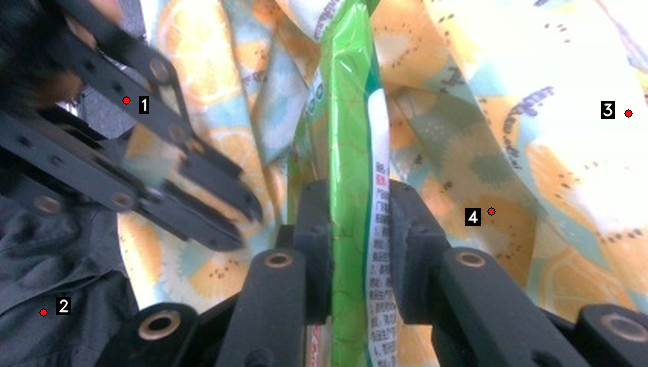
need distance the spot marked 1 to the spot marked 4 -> approximately 165 millimetres
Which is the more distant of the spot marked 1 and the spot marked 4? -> the spot marked 4
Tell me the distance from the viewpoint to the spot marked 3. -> approximately 90 millimetres
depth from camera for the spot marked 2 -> approximately 253 millimetres
